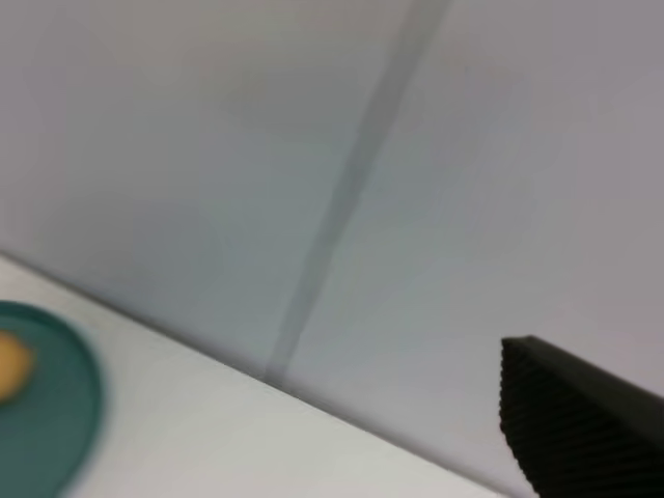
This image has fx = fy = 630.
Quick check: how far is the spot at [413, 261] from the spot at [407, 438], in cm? Estimated: 19.6 centimeters.
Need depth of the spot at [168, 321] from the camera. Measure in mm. Around 645 millimeters.
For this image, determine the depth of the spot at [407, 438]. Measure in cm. Roughly 58.8 centimeters.
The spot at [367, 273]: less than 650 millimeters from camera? Yes
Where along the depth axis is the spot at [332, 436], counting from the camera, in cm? 57.9 centimeters.
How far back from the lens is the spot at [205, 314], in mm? That's 626 millimeters.
